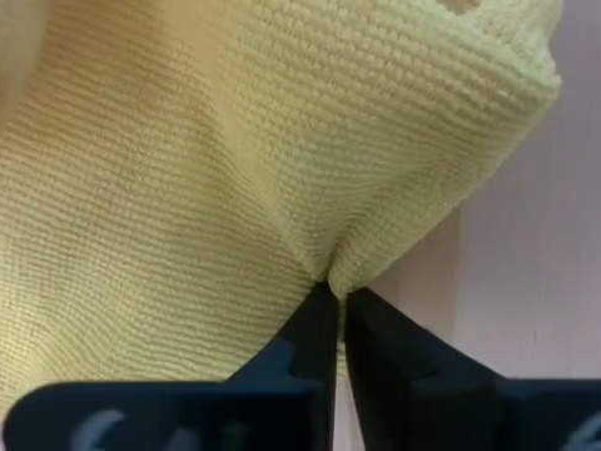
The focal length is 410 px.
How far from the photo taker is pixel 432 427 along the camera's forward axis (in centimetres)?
5.0

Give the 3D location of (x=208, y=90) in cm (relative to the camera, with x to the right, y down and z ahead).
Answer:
(-2.1, -3.1, 9.2)

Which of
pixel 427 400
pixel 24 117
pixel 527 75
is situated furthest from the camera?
pixel 24 117

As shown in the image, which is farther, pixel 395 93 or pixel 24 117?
pixel 24 117

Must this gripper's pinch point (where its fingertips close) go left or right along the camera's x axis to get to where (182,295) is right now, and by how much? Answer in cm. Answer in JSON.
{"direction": "left", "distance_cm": 4.1}

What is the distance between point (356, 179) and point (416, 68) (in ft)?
0.082

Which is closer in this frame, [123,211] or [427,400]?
[427,400]

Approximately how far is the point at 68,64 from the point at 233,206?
0.164ft

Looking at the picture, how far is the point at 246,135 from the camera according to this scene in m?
0.088

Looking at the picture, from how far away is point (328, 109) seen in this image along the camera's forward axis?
0.262 feet

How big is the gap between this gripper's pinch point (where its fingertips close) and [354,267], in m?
0.017

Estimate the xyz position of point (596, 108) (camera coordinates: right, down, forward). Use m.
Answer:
(0.065, -0.026, 0.088)

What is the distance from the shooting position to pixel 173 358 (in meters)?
0.109

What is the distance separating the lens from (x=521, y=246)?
0.320 feet

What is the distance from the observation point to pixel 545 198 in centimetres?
9.4

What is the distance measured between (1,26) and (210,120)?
0.045m

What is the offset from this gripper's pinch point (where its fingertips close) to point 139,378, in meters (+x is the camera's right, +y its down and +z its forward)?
(-0.054, 0.022, 0.001)

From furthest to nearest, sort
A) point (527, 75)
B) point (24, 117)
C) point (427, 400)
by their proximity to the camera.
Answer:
point (24, 117) → point (527, 75) → point (427, 400)

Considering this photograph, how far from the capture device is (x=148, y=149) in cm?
9.8

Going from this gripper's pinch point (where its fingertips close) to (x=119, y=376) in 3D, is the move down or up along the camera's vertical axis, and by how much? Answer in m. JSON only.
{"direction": "down", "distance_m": 0.021}

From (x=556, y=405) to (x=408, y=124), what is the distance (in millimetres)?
57

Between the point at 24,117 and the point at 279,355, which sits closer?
the point at 279,355

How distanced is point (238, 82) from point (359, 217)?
0.130 feet

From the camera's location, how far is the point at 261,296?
0.106m

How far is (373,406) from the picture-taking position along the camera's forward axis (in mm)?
75

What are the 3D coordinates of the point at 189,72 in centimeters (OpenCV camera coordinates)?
(-2.5, -3.5, 9.3)
